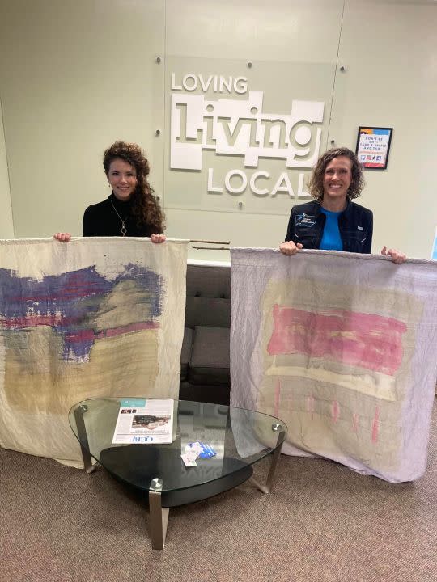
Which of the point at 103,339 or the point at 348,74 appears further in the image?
the point at 348,74

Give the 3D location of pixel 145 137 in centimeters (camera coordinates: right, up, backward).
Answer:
(-49, 102, -232)

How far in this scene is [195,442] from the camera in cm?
139

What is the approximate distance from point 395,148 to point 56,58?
7.41 ft

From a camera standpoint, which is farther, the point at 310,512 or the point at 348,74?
the point at 348,74

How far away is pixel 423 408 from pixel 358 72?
6.53 ft

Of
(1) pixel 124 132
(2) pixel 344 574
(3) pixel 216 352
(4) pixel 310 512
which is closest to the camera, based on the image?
(2) pixel 344 574

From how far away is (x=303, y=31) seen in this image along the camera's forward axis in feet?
6.91

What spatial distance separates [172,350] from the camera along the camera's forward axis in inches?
65.4

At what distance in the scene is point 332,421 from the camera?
63.8 inches

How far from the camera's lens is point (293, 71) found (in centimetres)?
217

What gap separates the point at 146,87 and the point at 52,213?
1.09 m

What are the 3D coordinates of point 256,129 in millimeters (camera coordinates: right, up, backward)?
(246, 1054, -2268)

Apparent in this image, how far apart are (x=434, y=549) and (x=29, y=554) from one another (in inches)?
57.9

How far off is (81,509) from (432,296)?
1641 mm

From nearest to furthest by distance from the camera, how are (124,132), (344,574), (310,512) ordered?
(344,574), (310,512), (124,132)

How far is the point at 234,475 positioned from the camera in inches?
56.6

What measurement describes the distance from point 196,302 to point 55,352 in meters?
1.00

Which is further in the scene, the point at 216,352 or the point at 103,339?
the point at 216,352

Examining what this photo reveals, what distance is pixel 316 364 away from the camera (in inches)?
62.4

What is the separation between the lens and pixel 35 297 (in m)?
1.46

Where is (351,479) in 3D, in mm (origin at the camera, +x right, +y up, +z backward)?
(611, -867, -1594)

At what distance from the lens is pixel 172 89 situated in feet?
7.30
